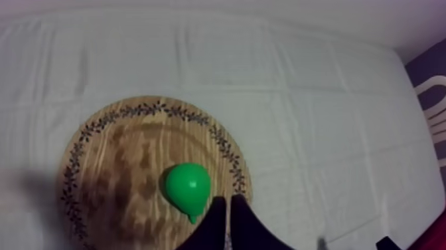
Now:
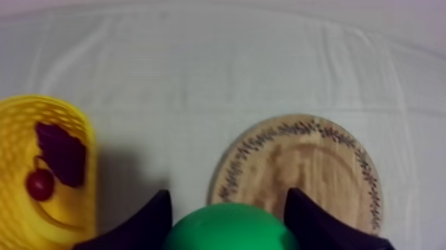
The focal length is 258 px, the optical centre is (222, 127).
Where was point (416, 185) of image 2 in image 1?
[298, 162]
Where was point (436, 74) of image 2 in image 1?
[328, 47]
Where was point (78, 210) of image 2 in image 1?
out of view
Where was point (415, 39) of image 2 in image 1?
[301, 14]
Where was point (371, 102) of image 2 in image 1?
[235, 77]
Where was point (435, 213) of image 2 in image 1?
[329, 190]
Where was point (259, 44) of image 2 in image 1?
[113, 33]
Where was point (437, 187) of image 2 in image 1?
[329, 163]
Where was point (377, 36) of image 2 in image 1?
[252, 13]
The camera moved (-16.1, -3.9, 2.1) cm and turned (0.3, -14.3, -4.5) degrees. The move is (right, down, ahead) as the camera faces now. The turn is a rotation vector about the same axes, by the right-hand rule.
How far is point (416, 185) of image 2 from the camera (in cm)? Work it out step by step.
In image 1: (298, 162)
Lens distortion: too large to triangulate
Estimated depth ≈ 45.1 cm
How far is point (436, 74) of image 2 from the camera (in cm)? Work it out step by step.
In image 1: (328, 47)
Lens distortion: too large to triangulate
Estimated depth ≈ 57.2 cm
